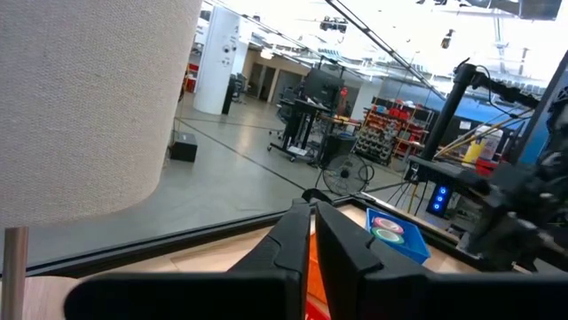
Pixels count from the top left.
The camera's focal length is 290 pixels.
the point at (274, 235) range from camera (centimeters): 7.6
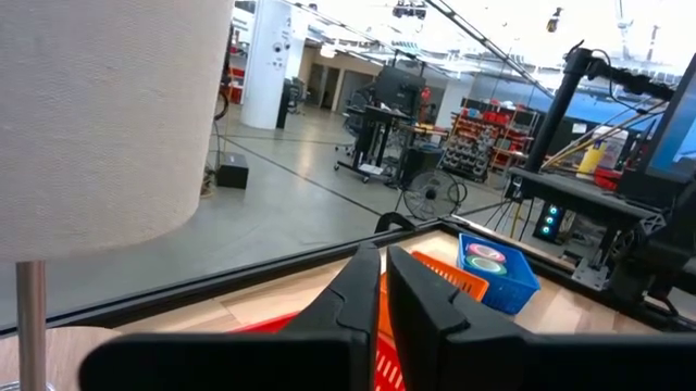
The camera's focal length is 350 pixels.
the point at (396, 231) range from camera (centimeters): 70.4
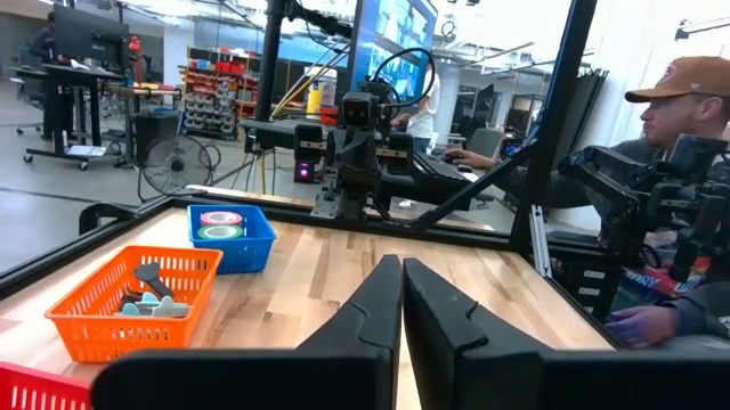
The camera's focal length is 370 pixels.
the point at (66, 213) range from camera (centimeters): 213.9
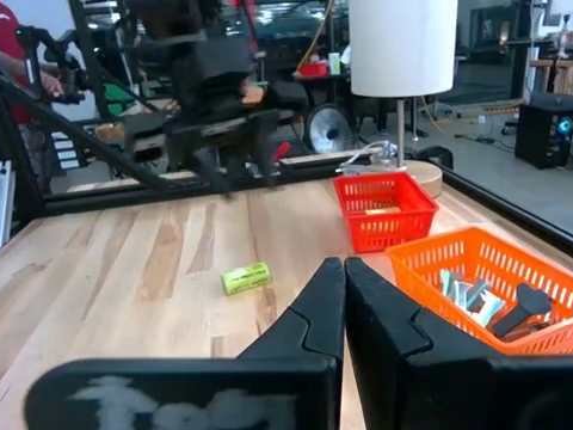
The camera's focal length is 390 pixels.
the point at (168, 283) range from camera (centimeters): 46.7
